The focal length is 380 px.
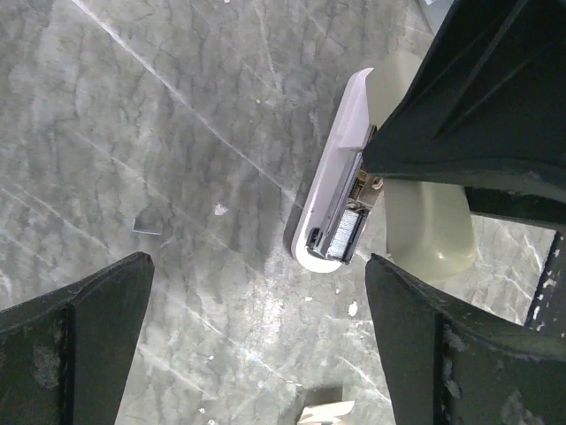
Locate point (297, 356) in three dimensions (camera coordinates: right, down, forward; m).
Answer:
(0.008, 0.079, 0.209)

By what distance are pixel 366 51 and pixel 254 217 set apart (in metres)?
0.105

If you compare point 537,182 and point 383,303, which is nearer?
point 537,182

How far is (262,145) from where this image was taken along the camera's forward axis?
189mm

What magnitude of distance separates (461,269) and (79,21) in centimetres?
17.8

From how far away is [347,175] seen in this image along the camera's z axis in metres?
0.189

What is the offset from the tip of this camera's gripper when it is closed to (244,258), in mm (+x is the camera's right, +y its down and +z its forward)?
(-9, 5, 44)

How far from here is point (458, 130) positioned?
11.0 centimetres

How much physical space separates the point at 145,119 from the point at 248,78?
52mm

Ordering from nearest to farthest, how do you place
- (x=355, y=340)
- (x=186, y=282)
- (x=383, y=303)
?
(x=383, y=303)
(x=186, y=282)
(x=355, y=340)

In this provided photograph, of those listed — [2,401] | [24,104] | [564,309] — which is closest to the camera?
[2,401]

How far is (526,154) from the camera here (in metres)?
0.087

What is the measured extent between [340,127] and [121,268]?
125 mm

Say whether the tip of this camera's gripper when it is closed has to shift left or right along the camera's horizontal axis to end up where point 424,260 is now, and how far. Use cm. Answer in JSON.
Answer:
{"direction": "right", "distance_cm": 5.6}

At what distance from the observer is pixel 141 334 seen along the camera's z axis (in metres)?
0.180

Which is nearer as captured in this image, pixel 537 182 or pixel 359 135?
pixel 537 182

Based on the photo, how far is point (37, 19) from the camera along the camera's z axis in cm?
15.2

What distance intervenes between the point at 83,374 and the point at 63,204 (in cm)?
9.4

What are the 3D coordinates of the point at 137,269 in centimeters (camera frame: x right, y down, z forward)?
(-5.1, 2.0, 13.1)

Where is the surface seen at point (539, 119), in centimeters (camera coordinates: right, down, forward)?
(5.8, -2.1, 8.7)

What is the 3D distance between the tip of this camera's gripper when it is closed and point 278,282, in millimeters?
55

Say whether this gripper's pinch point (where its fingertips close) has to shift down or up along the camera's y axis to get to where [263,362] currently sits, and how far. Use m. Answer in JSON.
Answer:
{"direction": "down", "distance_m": 0.062}

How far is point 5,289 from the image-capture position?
0.159 metres

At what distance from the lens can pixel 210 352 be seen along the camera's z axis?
0.193 meters

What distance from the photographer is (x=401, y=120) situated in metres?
0.135

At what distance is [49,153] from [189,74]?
0.070 m

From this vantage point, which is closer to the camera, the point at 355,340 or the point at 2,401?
the point at 2,401
